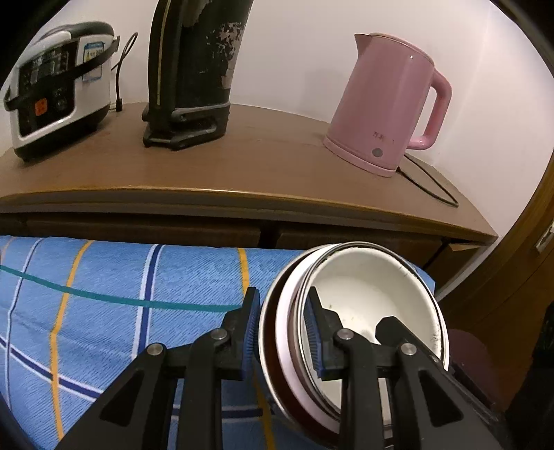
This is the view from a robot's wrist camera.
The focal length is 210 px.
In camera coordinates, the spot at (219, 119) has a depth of two hundred twenty-eight millimetres.
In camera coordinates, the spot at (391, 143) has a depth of two hundred seventy-one millimetres.
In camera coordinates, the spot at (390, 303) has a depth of one hundred thirty-six millimetres.
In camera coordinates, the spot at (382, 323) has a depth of one hundred seventeen millimetres.
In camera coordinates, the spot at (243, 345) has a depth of seventy-five millimetres.
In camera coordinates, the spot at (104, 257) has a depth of one hundred forty-one millimetres.
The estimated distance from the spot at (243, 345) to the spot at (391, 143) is three hundred twenty-nine millimetres.
